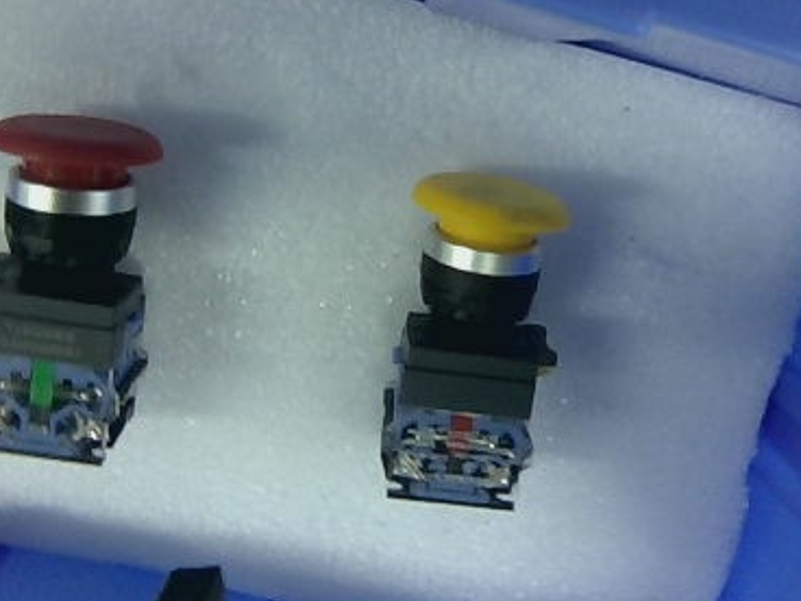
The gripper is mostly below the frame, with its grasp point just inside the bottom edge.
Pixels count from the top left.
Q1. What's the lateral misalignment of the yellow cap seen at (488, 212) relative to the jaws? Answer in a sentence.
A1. Lining my fingers up with the yellow cap seen at (488, 212) takes a sideways move of 0.4 centimeters to the left.

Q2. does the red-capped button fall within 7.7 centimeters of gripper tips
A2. No

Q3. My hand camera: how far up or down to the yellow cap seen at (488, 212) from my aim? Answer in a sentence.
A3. The gripper's vertical error to the yellow cap seen at (488, 212), expressed in its own frame, is 5.2 centimeters up.

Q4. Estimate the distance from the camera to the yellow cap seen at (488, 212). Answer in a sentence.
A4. Looking through the camera, the yellow cap seen at (488, 212) is about 23.8 centimeters away.

